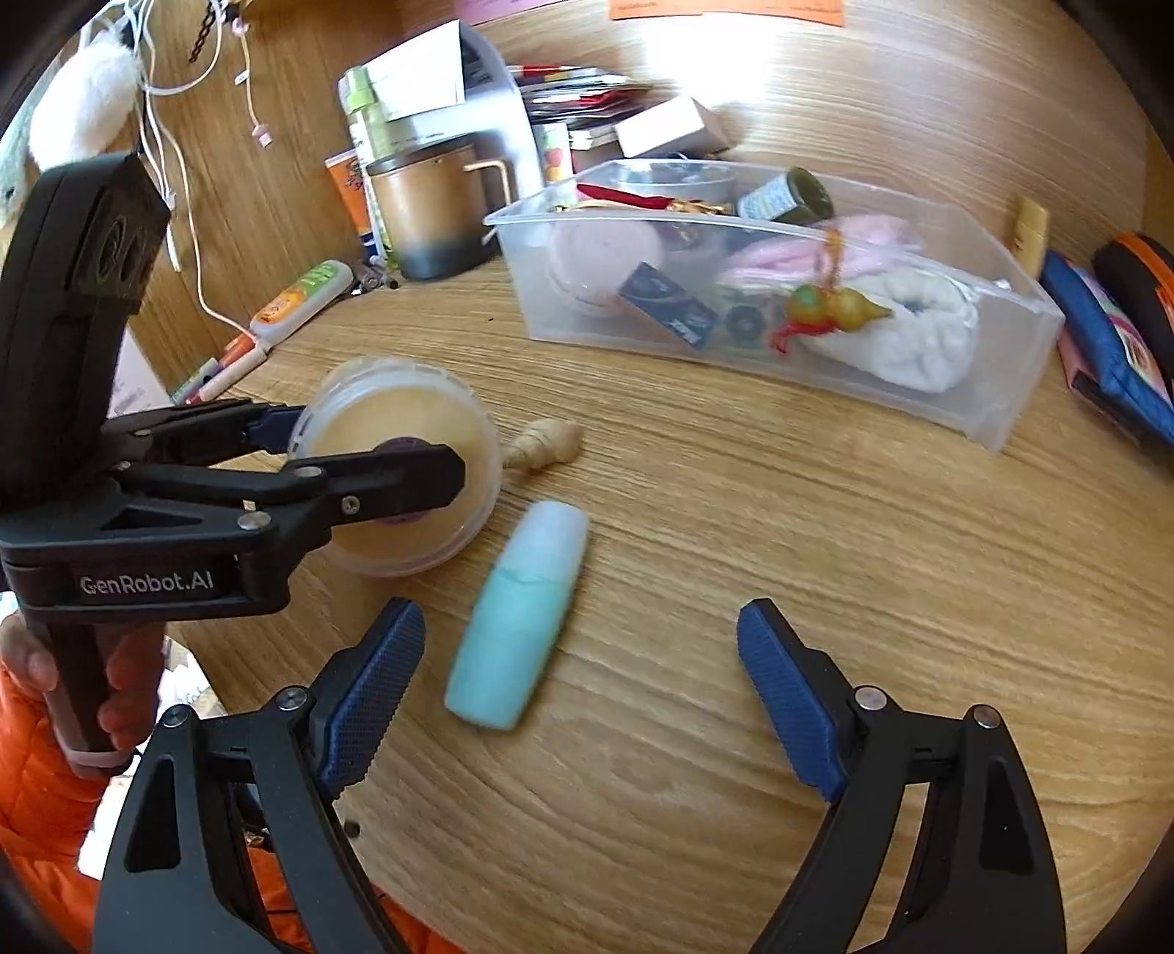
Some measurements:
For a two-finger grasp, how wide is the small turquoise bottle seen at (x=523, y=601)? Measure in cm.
2.5cm
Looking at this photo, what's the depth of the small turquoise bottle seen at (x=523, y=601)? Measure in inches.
4.8in
